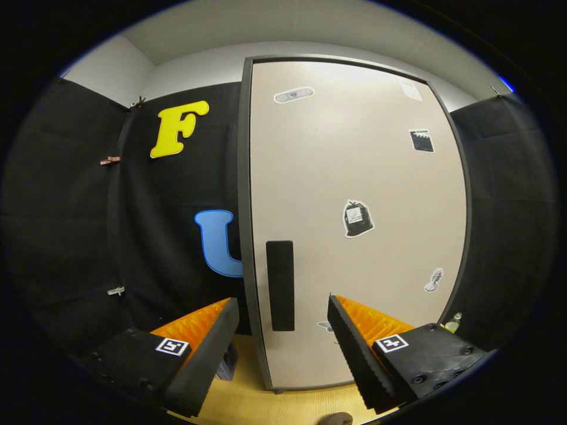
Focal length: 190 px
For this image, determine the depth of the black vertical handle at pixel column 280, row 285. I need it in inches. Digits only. 9.2
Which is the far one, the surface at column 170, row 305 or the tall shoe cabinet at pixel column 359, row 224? surface at column 170, row 305
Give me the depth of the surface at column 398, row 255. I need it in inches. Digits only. 8.7
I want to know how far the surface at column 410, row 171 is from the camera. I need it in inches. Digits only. 8.6
